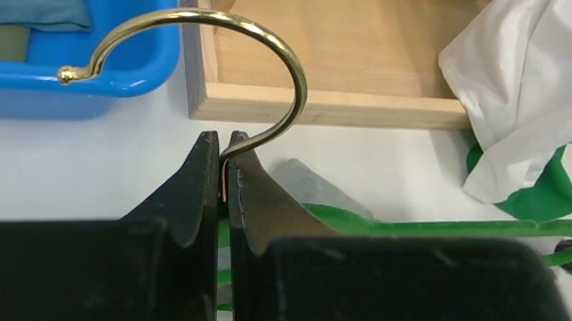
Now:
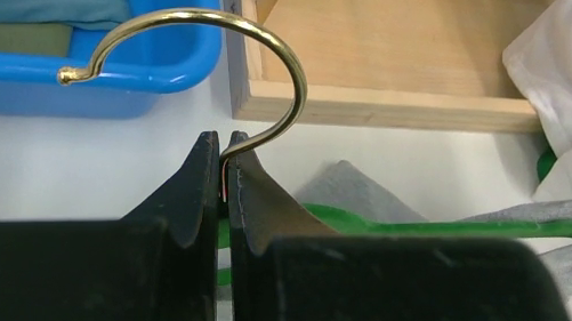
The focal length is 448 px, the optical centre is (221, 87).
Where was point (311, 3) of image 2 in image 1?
[264, 7]
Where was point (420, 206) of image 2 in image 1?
[364, 198]
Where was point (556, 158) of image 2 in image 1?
[482, 152]
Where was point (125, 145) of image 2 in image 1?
[84, 146]
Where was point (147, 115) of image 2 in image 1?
[106, 116]
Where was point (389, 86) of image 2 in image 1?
[337, 86]
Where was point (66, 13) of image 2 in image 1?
[24, 14]
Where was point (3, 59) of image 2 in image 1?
out of view
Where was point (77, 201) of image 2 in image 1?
[36, 201]
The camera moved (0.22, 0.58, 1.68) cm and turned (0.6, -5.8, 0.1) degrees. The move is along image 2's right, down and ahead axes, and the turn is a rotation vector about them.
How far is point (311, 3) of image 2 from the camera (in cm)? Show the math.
In image 1: (264, 7)
Lens distortion: small
With the camera's turn undone = (264, 7) rotated by (-0.6, 5.8, -0.1) degrees = (310, 11)
Shift in y = 11 - 3 = 8 px, too small to triangulate
Depth ≈ 50.4 cm
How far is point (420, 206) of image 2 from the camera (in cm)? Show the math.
In image 1: (364, 198)
Lens distortion: small
With the camera's turn undone = (364, 198) rotated by (-0.6, 5.8, -0.1) degrees = (417, 207)
Shift in x = 417 - 420 = -3 px, too small to triangulate
Depth ≈ 42.3 cm
